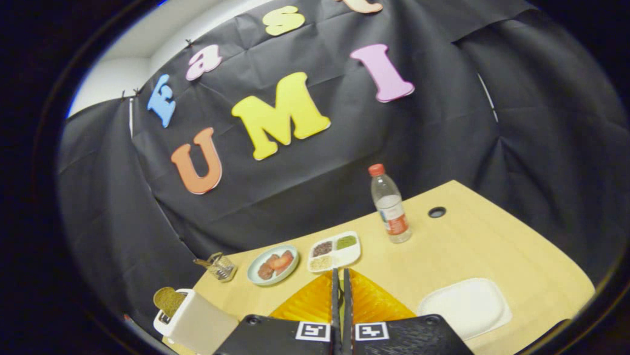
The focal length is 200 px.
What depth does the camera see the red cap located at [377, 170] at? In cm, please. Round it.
approx. 41 cm
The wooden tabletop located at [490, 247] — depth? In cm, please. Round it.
approx. 25 cm
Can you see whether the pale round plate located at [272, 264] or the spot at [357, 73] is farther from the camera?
the spot at [357, 73]
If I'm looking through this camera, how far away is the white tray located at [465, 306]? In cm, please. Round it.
approx. 17 cm
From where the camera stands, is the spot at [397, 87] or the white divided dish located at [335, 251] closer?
the white divided dish located at [335, 251]
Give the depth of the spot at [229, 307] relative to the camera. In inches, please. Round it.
approx. 17 in
